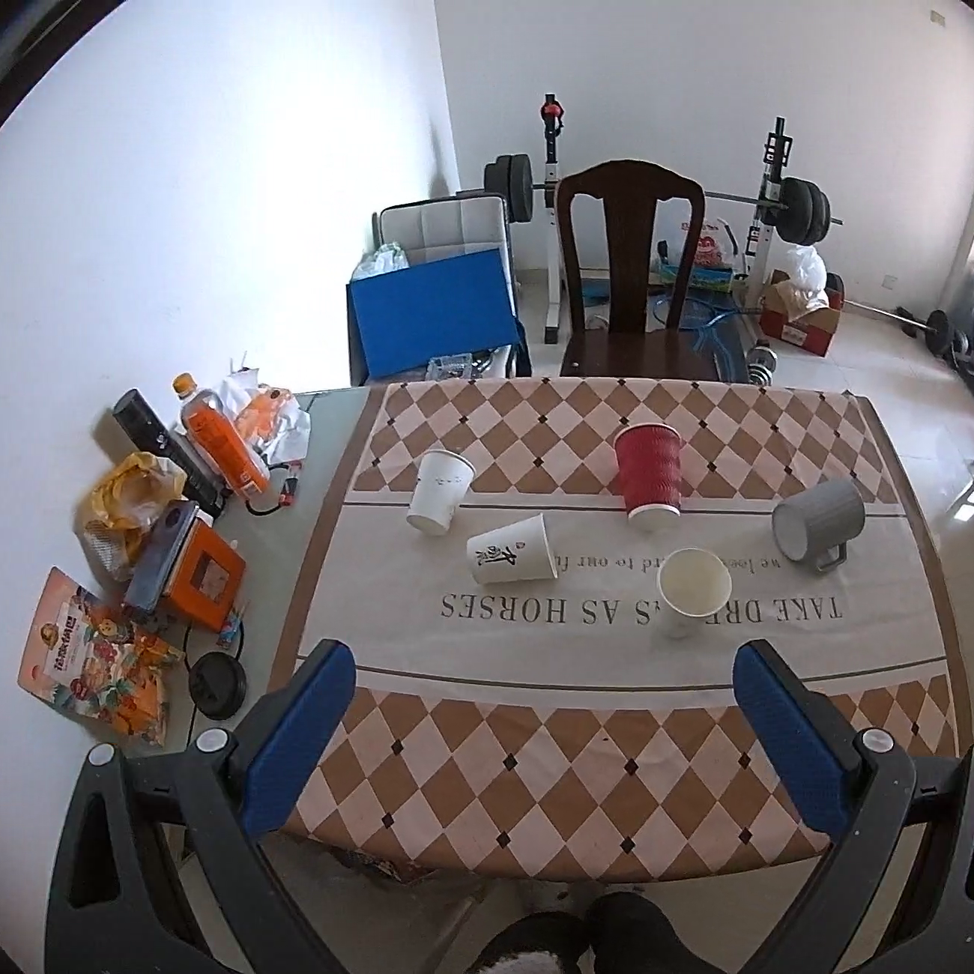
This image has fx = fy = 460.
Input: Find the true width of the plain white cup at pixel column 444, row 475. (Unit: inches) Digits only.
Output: 2.3
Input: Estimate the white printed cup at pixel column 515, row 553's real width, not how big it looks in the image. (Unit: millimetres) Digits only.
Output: 60
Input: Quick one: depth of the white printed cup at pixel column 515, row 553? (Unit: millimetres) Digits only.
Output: 496
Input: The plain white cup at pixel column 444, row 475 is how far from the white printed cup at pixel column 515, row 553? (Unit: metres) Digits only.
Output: 0.144
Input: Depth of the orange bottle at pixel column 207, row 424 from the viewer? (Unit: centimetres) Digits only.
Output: 50.5
